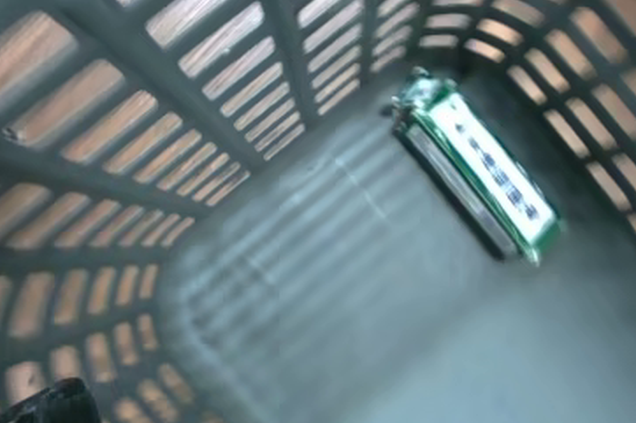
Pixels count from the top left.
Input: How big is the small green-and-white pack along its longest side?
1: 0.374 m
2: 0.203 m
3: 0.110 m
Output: 3
